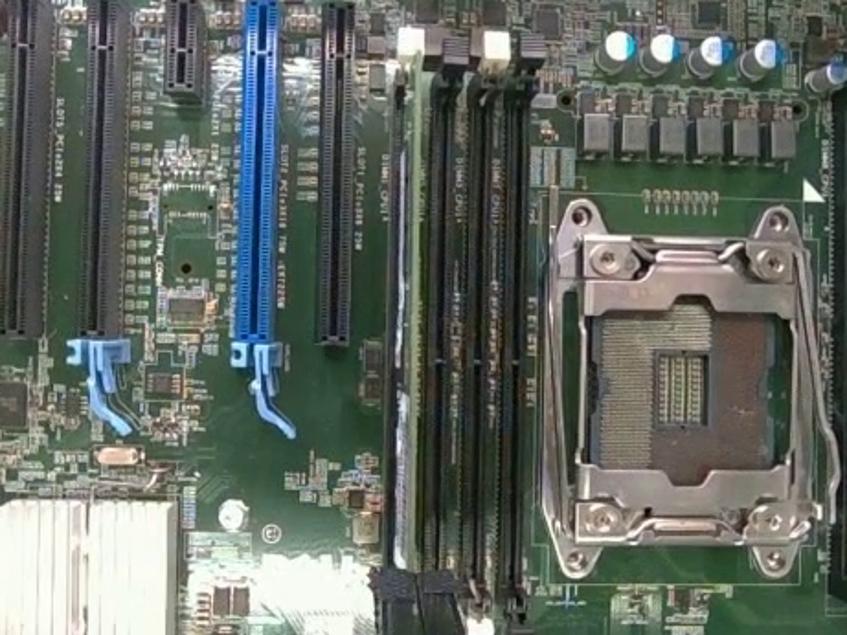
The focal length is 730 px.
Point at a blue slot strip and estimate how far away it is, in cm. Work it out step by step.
Location: (256, 171)
Edge pixels: (249, 1), (264, 417)
Apparent size = sqrt((264 - 249)^2 + (417 - 1)^2) = 416 px
True size ≈ 10.8 cm
Distance = focal length * true size / apparent size = 730 * 10.8 / 416 = 19.0 cm
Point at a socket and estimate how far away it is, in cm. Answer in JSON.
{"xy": [684, 371], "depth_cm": 19.8}
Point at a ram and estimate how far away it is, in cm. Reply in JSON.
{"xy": [408, 334], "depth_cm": 19.2}
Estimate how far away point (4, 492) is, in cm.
19.2
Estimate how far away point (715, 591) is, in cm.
19.9
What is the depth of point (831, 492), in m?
0.194
